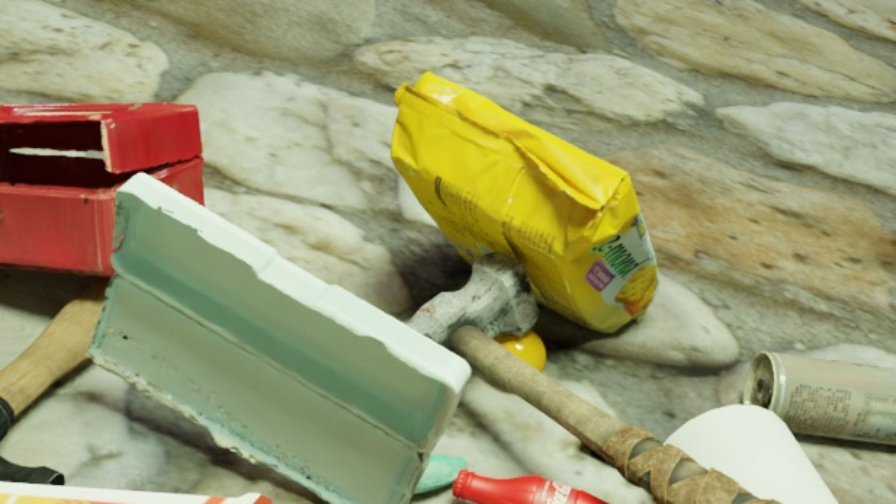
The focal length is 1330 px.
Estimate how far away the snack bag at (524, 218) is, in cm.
89.0
